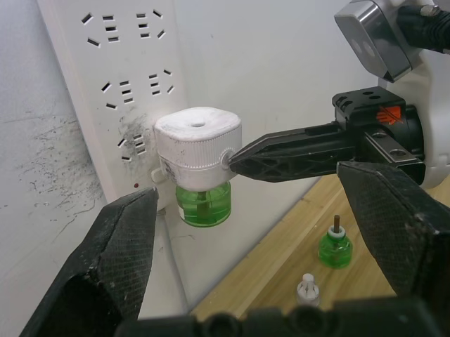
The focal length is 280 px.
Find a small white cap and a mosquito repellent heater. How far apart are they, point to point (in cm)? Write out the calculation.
Small white cap: pixel (307, 288), depth ≈ 33.8 cm
Mosquito repellent heater: pixel (197, 139), depth ≈ 16.4 cm
Difference in the image plane ≈ 20.2 cm
Depth difference = 33.8 - 16.4 = 17.4 cm
Straight-line distance = √(difference in the image plane² + depth difference²) = √(20.2² + 17.4²) = 26.7 cm
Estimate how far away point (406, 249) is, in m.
0.07
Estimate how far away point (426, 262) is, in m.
0.06
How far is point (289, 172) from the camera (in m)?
0.17
